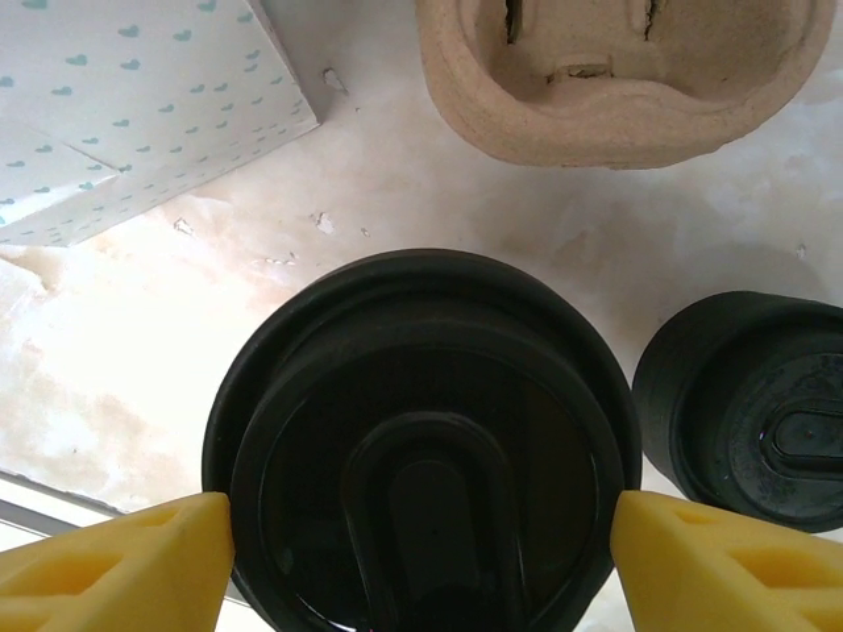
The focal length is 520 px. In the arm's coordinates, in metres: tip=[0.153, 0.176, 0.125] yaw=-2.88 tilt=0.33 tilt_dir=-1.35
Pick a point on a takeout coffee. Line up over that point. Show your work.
Takeout coffee: at (422, 435)
Where the gripper would land: (425, 517)
Offset right in the picture ≈ -0.001 m
Offset up in the picture ≈ 0.017 m
Picture right, in the arm's axes = (cos(yaw), sin(yaw)) = (cos(-2.88), sin(-2.88)) = (-0.966, -0.259)
Picture up, in the arm's axes = (-sin(yaw), cos(yaw)) = (0.259, -0.966)
Move = offset right · picture right + offset up · picture up = -0.001 · (-0.966, -0.259) + 0.017 · (0.259, -0.966) = (0.005, -0.016) m
Target = tip + move = (0.153, 0.176) + (0.005, -0.016) = (0.158, 0.160) m
Length of the move = √(0.005² + (-0.016)²) = 0.017 m
Lined up to begin with (within 0.02 m)? 0.017 < 0.02, so yes
